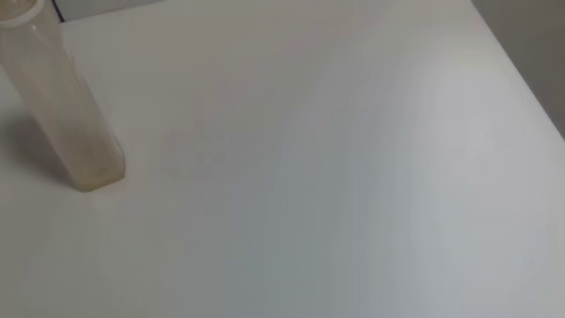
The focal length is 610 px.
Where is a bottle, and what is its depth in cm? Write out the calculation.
Position in the image: (38, 66)
Edges: (27, 105), (82, 79)
Size in pixels = sqrt((82 - 27)**2 + (105 - 79)**2) = 61 px
Real size ~ 4.1 cm
Distance = focal length * real size / size in pixels = 610 * 4.1 / 61 = 41.0 cm
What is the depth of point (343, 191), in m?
0.458
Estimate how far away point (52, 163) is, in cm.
50.6
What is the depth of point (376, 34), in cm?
58.1
